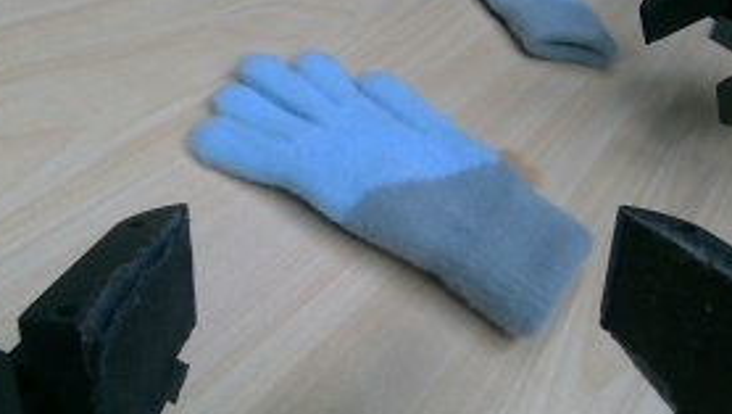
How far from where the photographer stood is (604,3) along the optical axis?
369mm

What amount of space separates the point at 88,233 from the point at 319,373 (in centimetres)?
7.3

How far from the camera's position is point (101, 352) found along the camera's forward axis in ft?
0.207

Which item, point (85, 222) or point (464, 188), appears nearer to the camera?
point (85, 222)

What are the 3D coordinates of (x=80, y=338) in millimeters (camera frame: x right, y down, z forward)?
(-31, 14, 60)

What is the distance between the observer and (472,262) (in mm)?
166

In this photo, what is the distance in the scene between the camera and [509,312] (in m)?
0.162

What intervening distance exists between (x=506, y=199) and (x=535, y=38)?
130 millimetres

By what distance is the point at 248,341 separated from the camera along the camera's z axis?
5.77 inches

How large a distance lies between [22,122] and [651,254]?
0.170m

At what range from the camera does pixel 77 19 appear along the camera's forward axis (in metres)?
0.203

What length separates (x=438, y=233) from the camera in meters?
0.170

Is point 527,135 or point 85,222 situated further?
point 527,135

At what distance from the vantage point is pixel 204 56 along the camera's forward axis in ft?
0.697

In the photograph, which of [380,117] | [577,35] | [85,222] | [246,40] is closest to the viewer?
[85,222]

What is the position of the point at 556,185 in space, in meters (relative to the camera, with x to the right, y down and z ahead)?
(0.076, -0.008, 0.230)

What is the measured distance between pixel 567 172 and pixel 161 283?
0.642 ft

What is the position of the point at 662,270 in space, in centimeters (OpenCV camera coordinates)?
(4.4, 0.9, 8.6)

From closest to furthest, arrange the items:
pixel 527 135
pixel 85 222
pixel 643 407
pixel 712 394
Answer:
1. pixel 712 394
2. pixel 85 222
3. pixel 643 407
4. pixel 527 135

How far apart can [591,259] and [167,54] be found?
17.2 cm

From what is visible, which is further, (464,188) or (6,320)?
(464,188)

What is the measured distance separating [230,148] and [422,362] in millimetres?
87

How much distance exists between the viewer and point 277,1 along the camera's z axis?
0.252 meters
